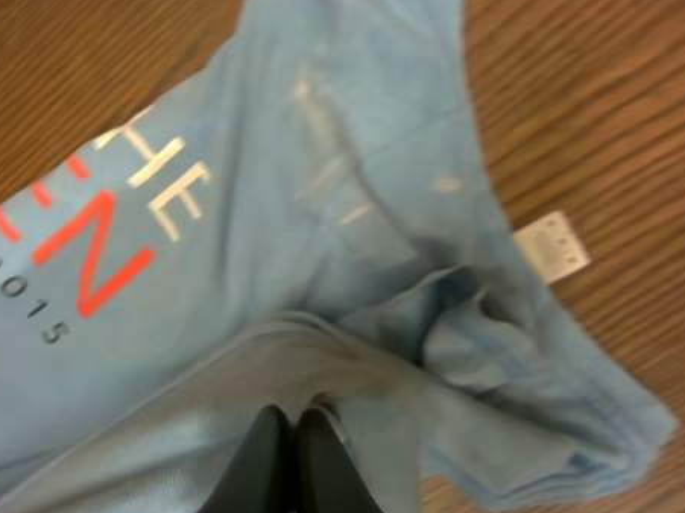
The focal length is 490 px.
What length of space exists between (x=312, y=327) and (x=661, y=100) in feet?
0.553

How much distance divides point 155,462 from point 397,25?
22.2 centimetres

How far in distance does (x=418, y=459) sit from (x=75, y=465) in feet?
0.544

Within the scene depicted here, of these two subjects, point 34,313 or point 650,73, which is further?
point 34,313

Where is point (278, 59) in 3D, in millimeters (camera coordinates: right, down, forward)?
(-28, -86, 213)

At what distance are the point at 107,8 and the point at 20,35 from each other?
1.94 inches

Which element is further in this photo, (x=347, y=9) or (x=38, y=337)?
(x=38, y=337)

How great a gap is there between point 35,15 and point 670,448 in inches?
13.82

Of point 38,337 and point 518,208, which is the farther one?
point 38,337

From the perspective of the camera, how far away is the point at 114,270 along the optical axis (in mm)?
232

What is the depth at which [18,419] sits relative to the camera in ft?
0.789

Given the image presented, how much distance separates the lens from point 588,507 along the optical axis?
22.6 cm

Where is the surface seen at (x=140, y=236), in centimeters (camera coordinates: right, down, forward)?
(-9.8, -1.0, 22.9)

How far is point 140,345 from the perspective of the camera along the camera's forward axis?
233 millimetres

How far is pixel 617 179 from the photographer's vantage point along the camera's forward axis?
0.212 metres

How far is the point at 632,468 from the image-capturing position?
0.220 m

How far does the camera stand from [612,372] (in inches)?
8.58

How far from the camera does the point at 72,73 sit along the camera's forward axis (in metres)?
0.229

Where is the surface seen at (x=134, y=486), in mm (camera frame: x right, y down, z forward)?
(-99, 109, 224)

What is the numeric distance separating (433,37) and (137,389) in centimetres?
21.2

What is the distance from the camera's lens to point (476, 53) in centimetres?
21.2
